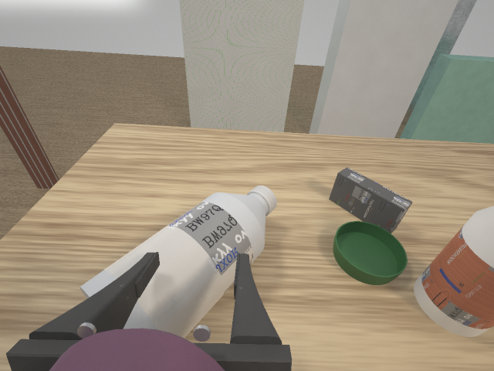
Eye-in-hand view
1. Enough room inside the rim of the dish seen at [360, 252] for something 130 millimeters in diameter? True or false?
false
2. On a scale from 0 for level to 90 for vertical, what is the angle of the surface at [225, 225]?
about 23 deg
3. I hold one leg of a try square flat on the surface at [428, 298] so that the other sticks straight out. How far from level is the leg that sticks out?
about 1 deg
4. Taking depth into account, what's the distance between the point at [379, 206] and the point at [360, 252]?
about 54 millimeters
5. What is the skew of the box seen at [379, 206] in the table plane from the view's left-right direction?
about 50 deg
